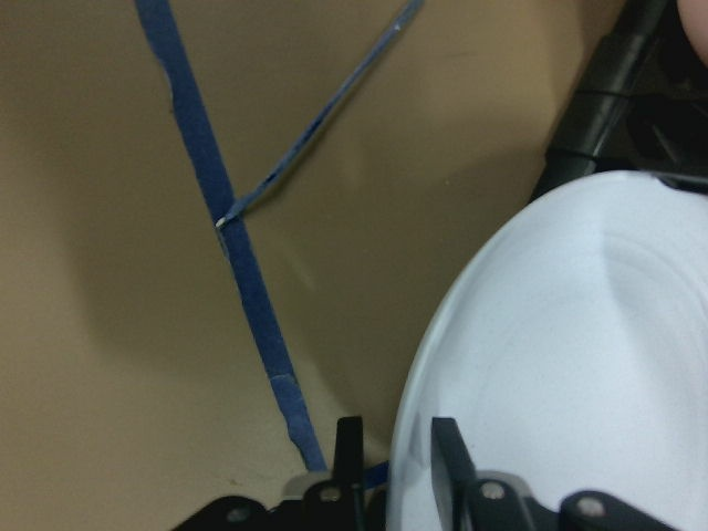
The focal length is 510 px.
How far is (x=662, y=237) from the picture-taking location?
186mm

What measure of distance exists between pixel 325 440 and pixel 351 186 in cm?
10.2

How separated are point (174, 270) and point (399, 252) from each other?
0.082 meters

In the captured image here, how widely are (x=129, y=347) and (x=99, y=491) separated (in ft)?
0.185

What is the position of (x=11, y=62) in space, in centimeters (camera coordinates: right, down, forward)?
(-10.2, -6.1, 15.1)

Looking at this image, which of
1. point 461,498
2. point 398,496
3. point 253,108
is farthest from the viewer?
point 253,108

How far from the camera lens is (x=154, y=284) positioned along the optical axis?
0.176m

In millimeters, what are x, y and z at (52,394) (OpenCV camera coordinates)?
(-104, 43, 175)

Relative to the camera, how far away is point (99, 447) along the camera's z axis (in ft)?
0.600

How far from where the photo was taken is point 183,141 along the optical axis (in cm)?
16.8

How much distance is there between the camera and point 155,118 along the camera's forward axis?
16.4 cm

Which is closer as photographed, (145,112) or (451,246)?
(145,112)

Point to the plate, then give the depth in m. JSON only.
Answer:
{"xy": [575, 365], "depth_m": 0.199}

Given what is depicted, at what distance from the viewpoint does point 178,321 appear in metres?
0.181

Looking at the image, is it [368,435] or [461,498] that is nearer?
[461,498]

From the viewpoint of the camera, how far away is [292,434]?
20.2cm

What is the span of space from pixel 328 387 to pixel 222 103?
0.112 metres

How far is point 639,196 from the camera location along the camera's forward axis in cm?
17.8
